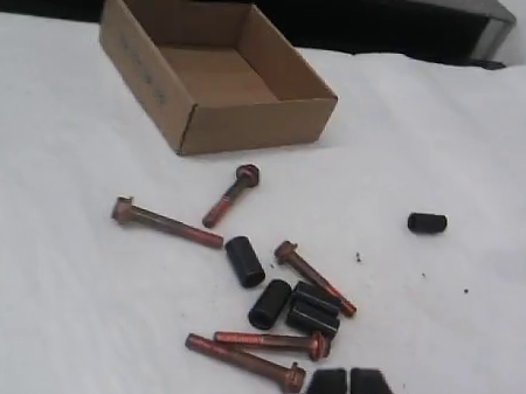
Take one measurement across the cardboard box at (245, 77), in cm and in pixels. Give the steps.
True size ≈ 16.8 cm
Edges: (123, 77), (319, 77)
Size in pixels = 319 - 123 = 196 px
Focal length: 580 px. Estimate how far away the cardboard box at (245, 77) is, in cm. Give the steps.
Depth = focal length * true size / size in pixels = 580 * 16.8 / 196 = 49.7 cm
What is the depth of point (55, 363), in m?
0.299
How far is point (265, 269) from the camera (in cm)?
40.6
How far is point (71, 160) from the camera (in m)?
0.396
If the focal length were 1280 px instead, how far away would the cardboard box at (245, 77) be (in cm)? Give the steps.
Depth = focal length * true size / size in pixels = 1280 * 16.8 / 196 = 109.7 cm
